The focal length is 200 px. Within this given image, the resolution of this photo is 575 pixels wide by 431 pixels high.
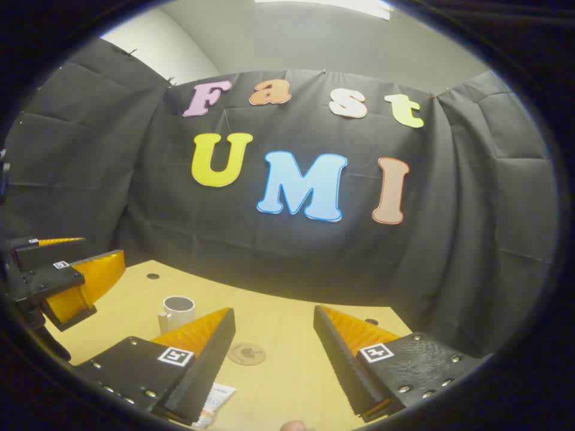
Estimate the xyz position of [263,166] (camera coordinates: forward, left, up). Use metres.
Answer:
(0.840, 0.104, 0.250)

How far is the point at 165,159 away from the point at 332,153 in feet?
2.91

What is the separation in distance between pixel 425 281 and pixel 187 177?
131.6 centimetres

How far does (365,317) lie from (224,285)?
1.869 ft

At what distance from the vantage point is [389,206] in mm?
742

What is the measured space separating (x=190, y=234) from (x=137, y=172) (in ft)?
2.02

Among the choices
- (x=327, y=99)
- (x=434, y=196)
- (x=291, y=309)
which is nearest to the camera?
(x=291, y=309)

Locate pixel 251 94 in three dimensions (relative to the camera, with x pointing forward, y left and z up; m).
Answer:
(0.883, 0.187, 0.789)

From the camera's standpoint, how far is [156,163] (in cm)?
88.9

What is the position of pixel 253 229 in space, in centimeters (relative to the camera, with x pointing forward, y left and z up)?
(82.3, 14.6, -6.9)

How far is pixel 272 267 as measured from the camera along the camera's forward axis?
2.628ft

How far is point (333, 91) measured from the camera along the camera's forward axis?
835 millimetres

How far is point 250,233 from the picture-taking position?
0.82 metres

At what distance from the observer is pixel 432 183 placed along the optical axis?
0.73m

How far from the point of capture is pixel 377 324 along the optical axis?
514 millimetres

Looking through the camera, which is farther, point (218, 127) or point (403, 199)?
point (218, 127)

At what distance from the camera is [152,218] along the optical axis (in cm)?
86.7

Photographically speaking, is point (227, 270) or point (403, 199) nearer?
point (403, 199)

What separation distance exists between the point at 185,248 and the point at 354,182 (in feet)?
2.81

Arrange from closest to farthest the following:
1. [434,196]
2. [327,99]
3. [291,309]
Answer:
[291,309], [434,196], [327,99]

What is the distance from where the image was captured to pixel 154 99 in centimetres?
85.3

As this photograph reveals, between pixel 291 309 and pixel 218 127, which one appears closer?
pixel 291 309

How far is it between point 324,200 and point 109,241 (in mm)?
1202
